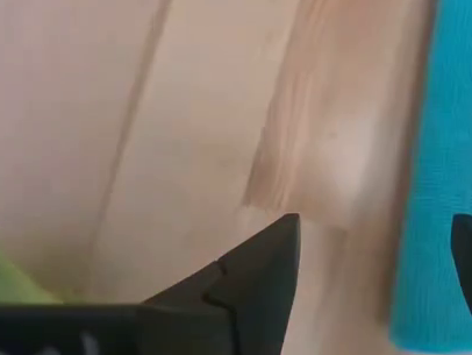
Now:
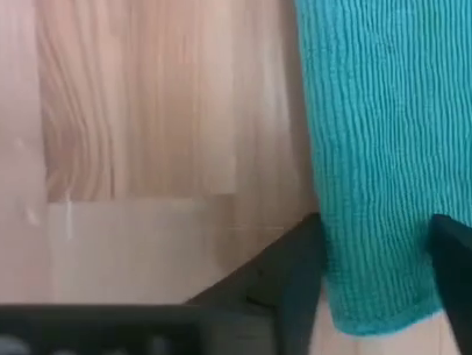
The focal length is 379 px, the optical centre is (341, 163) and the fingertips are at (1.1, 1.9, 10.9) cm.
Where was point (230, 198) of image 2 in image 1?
[344, 232]
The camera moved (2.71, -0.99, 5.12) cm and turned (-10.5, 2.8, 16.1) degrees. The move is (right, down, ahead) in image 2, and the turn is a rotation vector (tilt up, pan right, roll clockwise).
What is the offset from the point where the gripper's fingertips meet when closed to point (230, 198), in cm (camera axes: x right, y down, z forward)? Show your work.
In image 1: (344, 232)
Lens distortion: small
Without the rotation = (344, 232) rotated by (10.5, -2.8, -16.1) degrees = (335, 162)
Parallax in x = 335 - 230 = 105 px
Pixels from centre = 335 - 341 = -6 px
Depth = (focal length * move right - pixels from centre * move ahead) / parallax = (379 * 2.71 - (-6) * 5.12) / 105 = (1027.09 - (-30.72)) / 105 = 1057.81 / 105 = 10.1 cm
Right of the camera = (x - centre x) * depth / focal length = (230 - 341) * 10.1 / 379 = -3.0 cm
Down from the camera = (y - centre y) * depth / focal length = (198 - 163) * 10.1 / 379 = 0.9 cm
From the fingertips = (right, down, depth) - fingertips = (-3.0, 0.9, 10.1) - (1.1, 1.9, 10.9) = (-4.1, -1.0, -0.8) cm
Between the fingers? maybe
